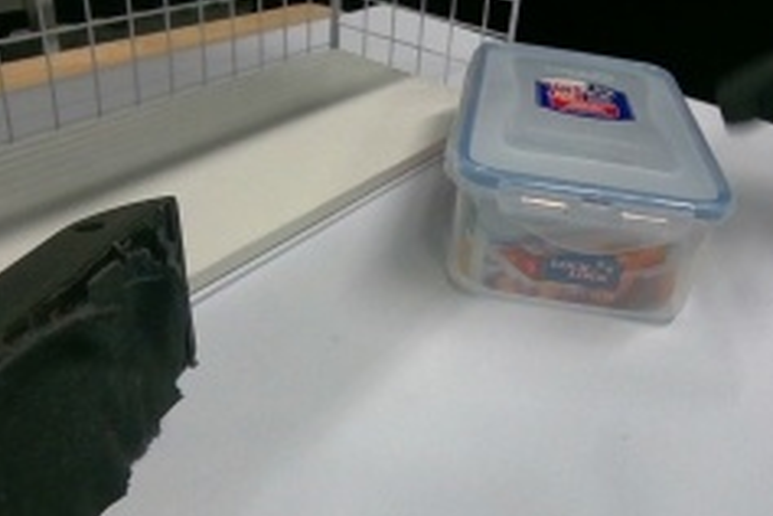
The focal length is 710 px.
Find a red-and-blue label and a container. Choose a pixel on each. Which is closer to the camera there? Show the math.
Red-and-blue label: at (572, 96), depth ≈ 37.8 cm
Container: at (582, 168), depth ≈ 31.2 cm
Comparison: 31.2 < 37.8
Closer to the camera: container
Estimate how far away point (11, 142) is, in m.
0.377
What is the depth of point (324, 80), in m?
0.507
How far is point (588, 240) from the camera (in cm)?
30.6
